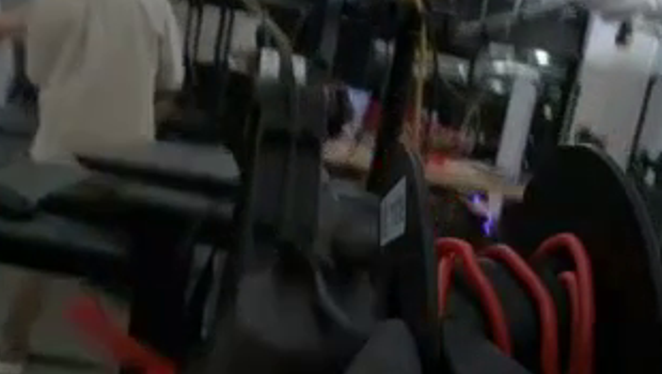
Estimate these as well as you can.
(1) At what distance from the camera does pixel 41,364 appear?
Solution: Somewhere near 266.5 centimetres.
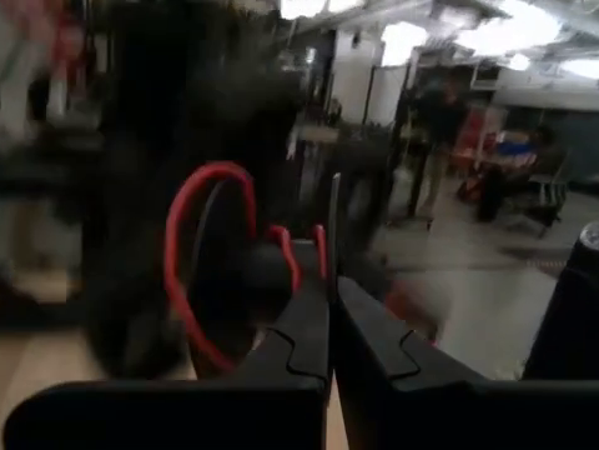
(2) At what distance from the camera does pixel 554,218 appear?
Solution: Somewhere near 469.3 centimetres.
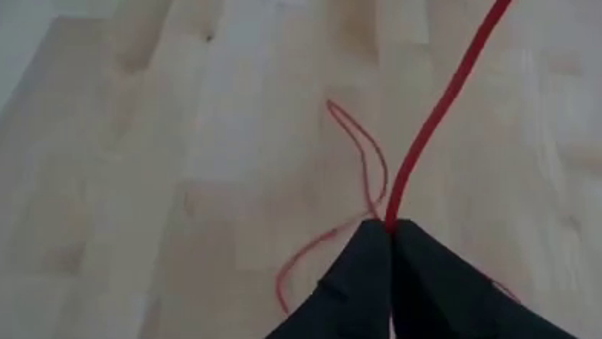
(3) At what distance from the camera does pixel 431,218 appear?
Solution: Somewhere near 31.0 centimetres.
